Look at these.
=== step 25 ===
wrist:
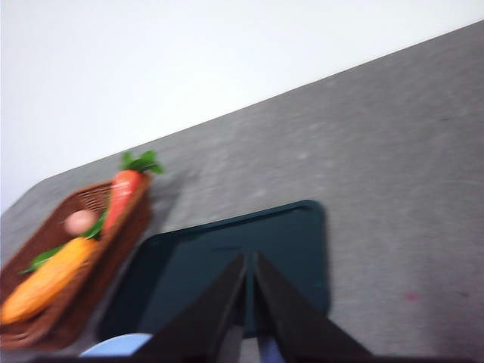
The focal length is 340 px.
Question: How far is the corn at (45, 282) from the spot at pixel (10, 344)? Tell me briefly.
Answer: Roughly 10.9 cm in a straight line.

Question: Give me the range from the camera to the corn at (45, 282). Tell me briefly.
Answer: 44.1 cm.

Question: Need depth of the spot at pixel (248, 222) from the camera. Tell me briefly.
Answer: Looks like 42.5 cm.

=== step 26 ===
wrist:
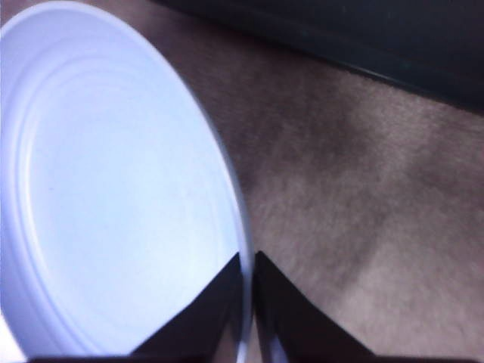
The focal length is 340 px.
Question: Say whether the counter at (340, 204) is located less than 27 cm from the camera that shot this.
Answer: Yep.

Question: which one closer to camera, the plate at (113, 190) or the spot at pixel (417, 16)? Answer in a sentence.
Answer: The nearer one is the spot at pixel (417, 16).

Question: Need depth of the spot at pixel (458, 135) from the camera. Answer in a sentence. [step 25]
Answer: Its depth is about 39.5 cm.

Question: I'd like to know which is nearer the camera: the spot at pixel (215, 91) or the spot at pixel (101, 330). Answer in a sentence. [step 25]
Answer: The spot at pixel (101, 330) sits closer.

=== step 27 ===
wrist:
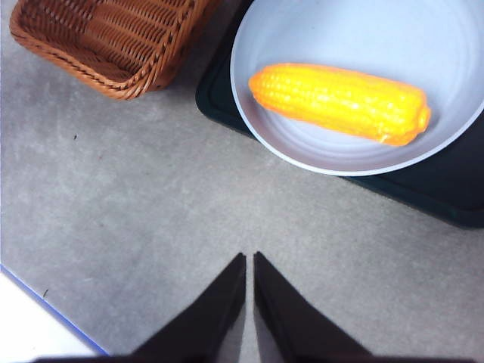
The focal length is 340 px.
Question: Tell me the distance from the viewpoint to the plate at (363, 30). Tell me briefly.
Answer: Somewhere near 29.0 cm.

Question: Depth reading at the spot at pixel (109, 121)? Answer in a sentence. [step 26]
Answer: It's about 15.7 cm away.

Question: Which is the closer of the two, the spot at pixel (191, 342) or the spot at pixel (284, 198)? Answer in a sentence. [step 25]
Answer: The spot at pixel (191, 342) is nearer the lens.

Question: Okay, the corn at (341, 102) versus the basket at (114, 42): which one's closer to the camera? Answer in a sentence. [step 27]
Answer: I'd say the corn.

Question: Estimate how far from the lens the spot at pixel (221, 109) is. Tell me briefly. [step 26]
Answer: Estimated at 18.8 cm.

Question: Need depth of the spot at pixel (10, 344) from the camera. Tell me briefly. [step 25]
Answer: Around 34.0 cm.

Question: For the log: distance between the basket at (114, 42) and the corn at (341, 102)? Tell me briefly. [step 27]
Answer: Roughly 25.2 cm in a straight line.

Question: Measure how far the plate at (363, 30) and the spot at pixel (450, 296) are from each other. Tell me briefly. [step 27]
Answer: Best guess: 21.8 cm.

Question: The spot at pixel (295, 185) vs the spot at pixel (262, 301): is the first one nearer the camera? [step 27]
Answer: Nope.

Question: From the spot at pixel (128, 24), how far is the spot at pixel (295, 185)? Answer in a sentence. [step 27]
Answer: The distance is about 24.5 cm.

